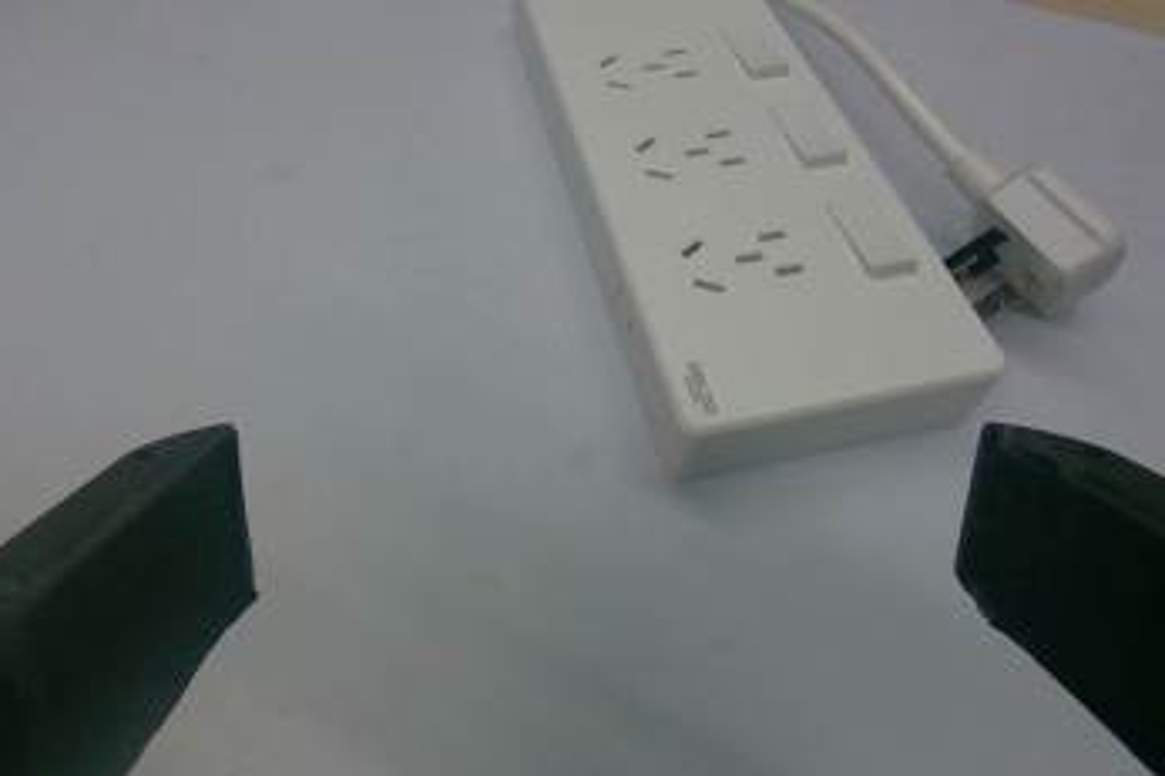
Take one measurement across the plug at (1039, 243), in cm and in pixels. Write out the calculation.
Real size ~ 3.6 cm
Edges: (988, 193), (1086, 290)
Size in pixels = sqrt((1086 - 988)**2 + (290 - 193)**2) = 138 px
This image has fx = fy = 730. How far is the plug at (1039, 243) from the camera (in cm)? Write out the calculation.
Depth = focal length * real size / size in pixels = 730 * 3.6 / 138 = 19.0 cm
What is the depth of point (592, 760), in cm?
15.7
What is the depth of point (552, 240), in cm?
24.0
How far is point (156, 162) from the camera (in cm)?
26.5
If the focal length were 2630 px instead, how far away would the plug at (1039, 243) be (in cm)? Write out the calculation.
Depth = focal length * real size / size in pixels = 2630 * 3.6 / 138 = 68.6 cm
